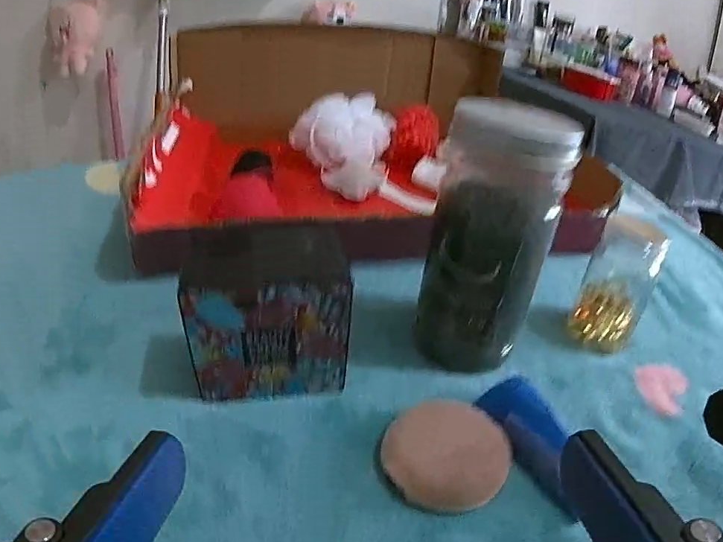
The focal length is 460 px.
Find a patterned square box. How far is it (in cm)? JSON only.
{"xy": [265, 320], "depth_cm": 17.4}
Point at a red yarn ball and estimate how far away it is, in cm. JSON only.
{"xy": [416, 130], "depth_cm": 42.8}
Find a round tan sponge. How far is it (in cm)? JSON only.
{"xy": [444, 455], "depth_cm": 17.5}
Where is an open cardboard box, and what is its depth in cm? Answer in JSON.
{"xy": [295, 66], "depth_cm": 43.2}
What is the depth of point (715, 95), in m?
1.118
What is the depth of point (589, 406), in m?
0.215
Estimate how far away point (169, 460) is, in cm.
9.9
